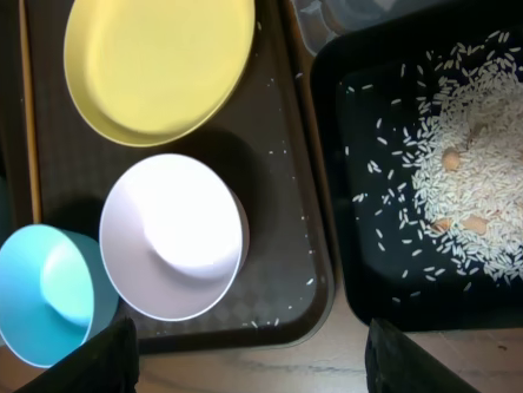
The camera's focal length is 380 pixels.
Input: Along the tool's pointing axis, how far past the tip is the small white bowl at (x=173, y=226)?
Output: 8.4 inches
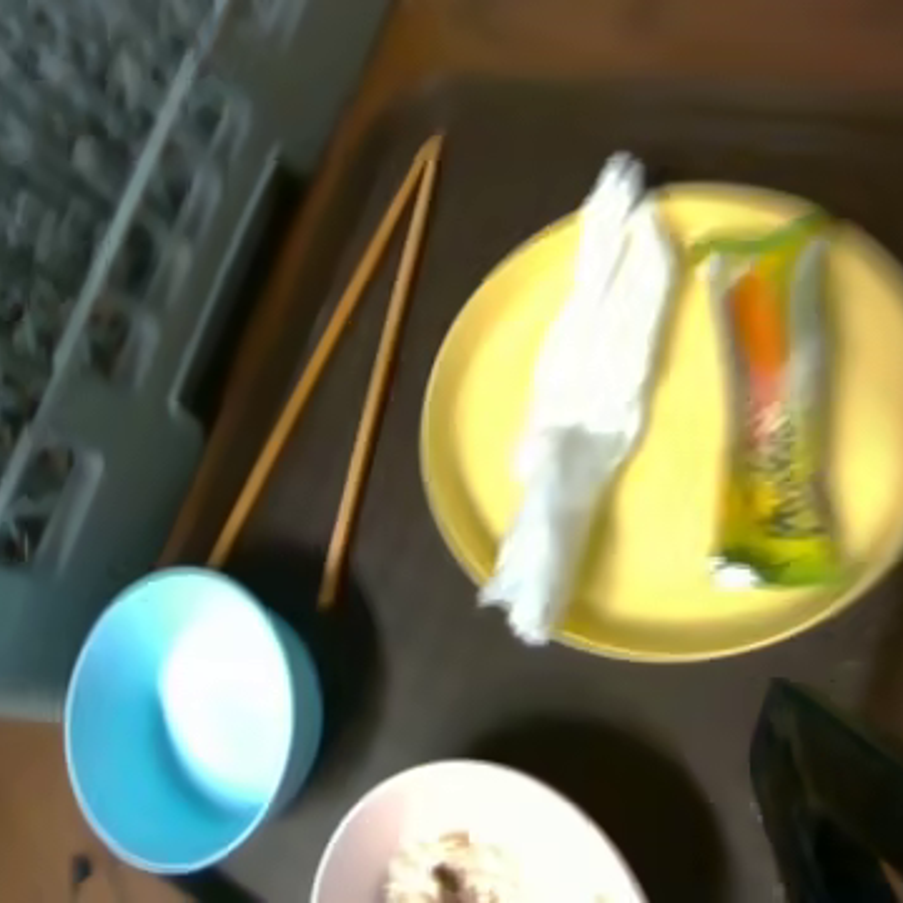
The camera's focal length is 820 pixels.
Input: Along the tool's pointing axis, how far past the tip is the blue bowl at (x=194, y=688)?
Output: 9.1 inches
